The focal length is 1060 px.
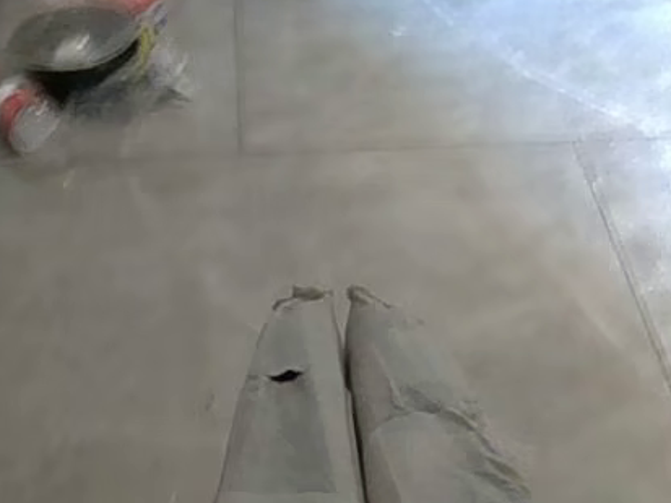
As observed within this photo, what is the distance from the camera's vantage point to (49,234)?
3.927 ft

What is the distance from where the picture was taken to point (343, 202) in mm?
1251

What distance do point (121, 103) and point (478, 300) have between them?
1.800ft

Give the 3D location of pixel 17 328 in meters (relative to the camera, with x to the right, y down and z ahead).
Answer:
(-0.333, 0.081, 1.081)

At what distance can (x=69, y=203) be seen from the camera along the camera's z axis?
123.9 cm

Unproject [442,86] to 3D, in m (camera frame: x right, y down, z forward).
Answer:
(0.136, -0.211, 1.442)

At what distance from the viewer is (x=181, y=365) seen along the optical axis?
1.048m

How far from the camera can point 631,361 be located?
1072 mm

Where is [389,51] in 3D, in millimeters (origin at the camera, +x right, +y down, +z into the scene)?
(68, -271, 1511)

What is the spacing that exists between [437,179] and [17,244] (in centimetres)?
49.7

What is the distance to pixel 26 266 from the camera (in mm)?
1152

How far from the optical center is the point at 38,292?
1121mm

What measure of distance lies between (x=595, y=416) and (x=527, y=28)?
0.717 m

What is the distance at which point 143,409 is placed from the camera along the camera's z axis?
100.1cm

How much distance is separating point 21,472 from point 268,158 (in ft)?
1.745

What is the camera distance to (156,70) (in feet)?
4.507
